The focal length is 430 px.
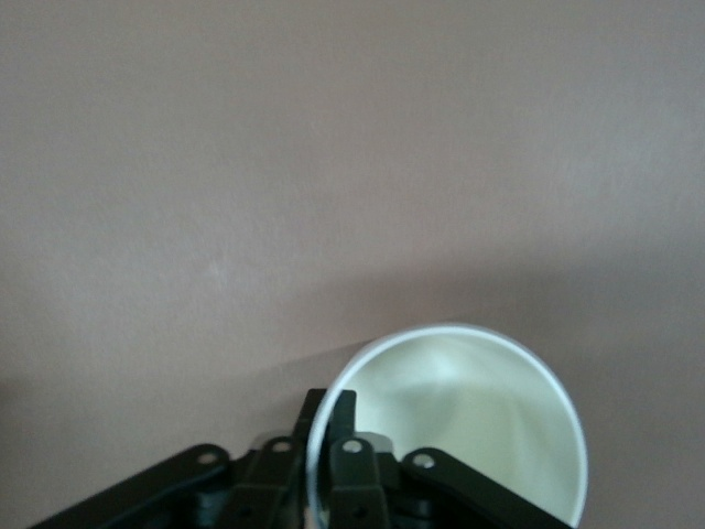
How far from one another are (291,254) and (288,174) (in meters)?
0.037

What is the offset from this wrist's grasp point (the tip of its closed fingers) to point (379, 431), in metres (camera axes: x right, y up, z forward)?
(0.021, -0.013, 0.034)

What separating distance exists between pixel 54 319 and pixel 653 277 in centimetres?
28.1

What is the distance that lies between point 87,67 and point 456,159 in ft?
0.593

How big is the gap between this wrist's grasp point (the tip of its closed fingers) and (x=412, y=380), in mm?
51

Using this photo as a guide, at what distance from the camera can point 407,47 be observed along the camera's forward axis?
20.1 centimetres

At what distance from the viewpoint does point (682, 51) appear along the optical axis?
0.659 ft

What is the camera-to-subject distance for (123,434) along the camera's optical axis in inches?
7.74

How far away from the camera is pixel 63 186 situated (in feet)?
0.657

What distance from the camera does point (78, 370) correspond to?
0.198 m

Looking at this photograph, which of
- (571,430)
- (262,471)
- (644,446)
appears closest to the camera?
(262,471)

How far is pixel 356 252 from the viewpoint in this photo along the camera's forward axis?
19.8 cm

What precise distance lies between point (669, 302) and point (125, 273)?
0.834ft

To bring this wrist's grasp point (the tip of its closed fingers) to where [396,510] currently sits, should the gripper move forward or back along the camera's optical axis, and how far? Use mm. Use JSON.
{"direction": "back", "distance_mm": 56}

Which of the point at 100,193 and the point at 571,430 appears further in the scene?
the point at 100,193

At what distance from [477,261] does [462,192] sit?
0.109 ft

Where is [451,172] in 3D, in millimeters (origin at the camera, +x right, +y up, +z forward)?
(44, 45, 199)

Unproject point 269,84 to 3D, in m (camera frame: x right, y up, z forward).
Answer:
(-0.041, 0.087, 0.201)

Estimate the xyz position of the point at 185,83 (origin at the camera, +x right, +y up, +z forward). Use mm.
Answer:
(-81, 88, 201)

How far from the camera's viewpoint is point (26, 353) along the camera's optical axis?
0.198 m

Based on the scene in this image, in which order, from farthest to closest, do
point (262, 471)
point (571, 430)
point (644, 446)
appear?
point (644, 446)
point (571, 430)
point (262, 471)

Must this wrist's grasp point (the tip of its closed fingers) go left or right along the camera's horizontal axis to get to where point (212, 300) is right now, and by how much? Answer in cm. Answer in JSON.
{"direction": "left", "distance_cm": 5.7}

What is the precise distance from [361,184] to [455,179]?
44 mm

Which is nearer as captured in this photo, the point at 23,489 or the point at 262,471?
the point at 262,471

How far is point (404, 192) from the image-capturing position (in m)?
0.199

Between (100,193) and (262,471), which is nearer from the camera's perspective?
(262,471)

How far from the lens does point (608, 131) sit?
0.655 feet
